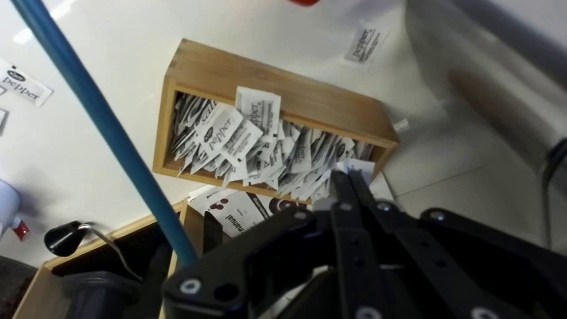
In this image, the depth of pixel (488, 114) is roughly 18.1 cm.
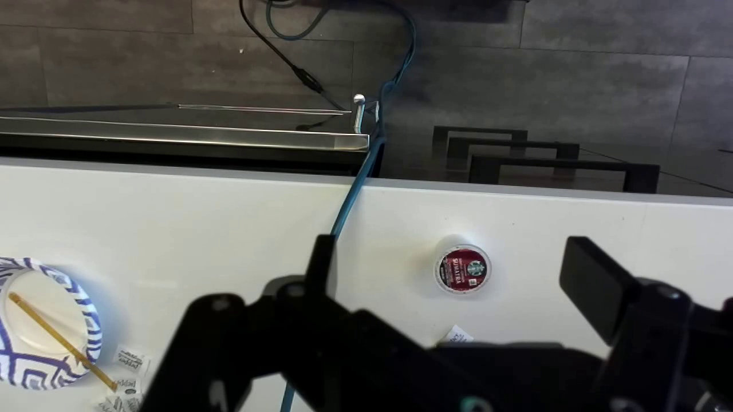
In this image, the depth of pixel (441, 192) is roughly 39.5 cm.
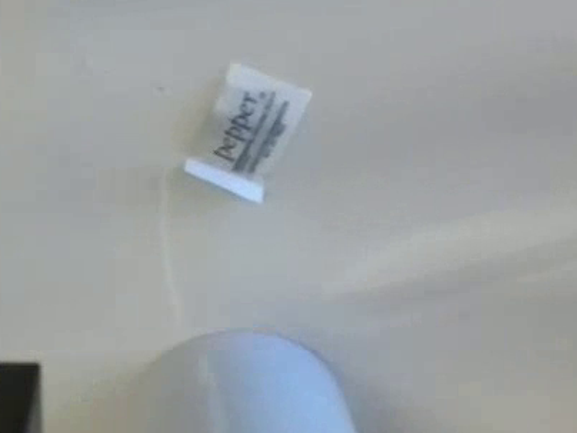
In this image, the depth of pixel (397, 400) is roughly 36.6 cm.
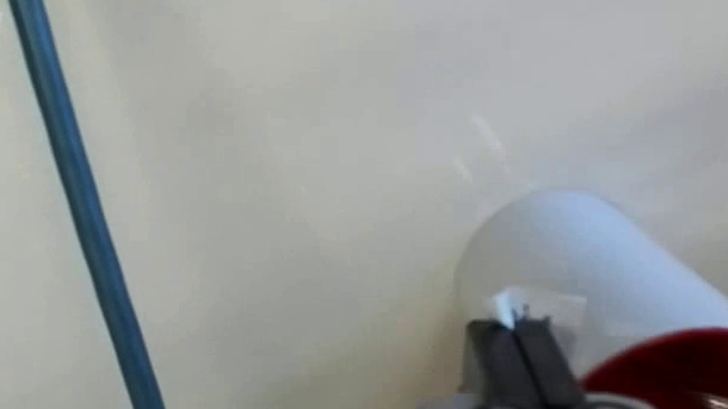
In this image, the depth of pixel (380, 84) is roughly 30.8 cm.
